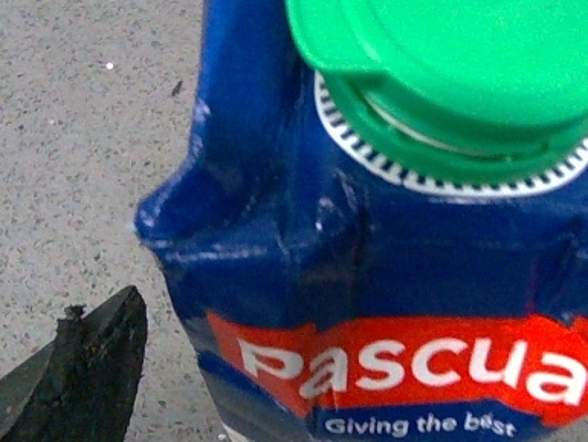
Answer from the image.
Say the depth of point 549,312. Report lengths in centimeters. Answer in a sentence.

Point 549,312 lies at roughly 6.5 centimeters from the camera.

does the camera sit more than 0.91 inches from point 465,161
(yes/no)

yes

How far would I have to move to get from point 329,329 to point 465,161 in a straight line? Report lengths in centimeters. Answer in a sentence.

Point 329,329 and point 465,161 sit about 2.5 centimeters from each other.

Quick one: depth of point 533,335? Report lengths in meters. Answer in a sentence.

In this image, the depth of point 533,335 is roughly 0.068 meters.

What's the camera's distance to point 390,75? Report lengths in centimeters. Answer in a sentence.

From where the picture was taken, point 390,75 is about 5.1 centimeters away.

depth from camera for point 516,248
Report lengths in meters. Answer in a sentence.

Point 516,248 lies at roughly 0.060 meters from the camera.

